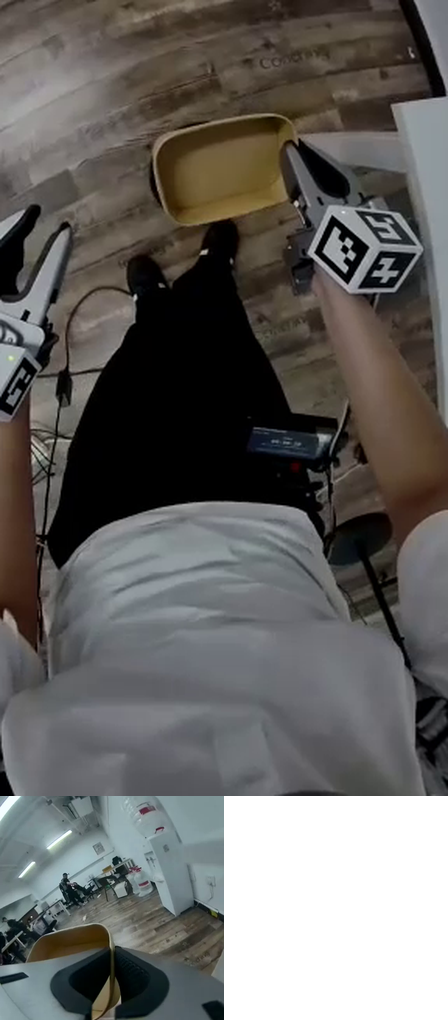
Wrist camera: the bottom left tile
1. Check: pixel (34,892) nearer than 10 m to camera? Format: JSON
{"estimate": true}
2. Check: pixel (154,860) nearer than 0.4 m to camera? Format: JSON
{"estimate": false}
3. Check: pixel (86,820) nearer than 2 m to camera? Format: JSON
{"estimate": false}
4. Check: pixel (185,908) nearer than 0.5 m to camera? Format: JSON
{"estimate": false}
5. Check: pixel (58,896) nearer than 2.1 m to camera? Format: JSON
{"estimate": false}
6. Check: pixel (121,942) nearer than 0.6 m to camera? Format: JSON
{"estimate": false}
